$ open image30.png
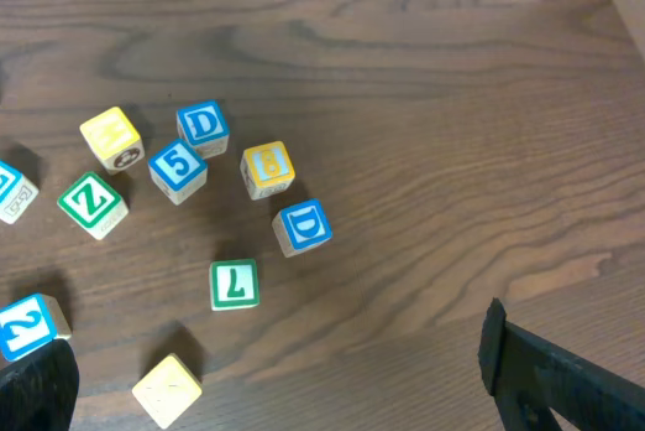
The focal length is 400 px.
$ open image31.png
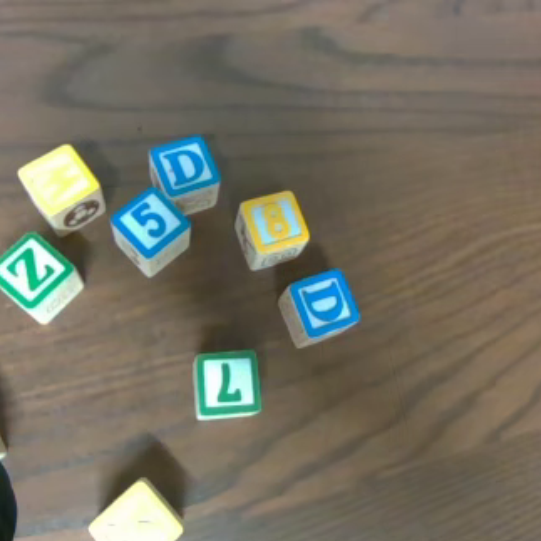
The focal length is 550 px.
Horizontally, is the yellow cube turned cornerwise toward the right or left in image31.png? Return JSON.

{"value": "left"}

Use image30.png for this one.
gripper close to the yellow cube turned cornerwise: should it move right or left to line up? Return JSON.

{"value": "left"}

